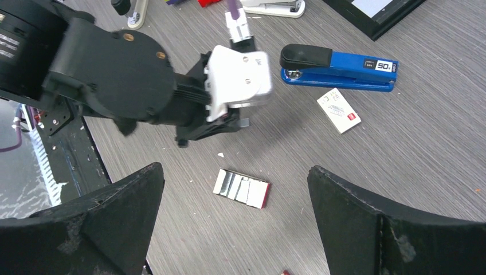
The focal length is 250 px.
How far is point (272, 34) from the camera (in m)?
0.40
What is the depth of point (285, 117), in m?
0.36
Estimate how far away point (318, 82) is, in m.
0.35
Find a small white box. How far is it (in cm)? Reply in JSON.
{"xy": [345, 118], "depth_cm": 31.9}
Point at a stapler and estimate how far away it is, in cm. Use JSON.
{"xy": [318, 67], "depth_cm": 31.4}
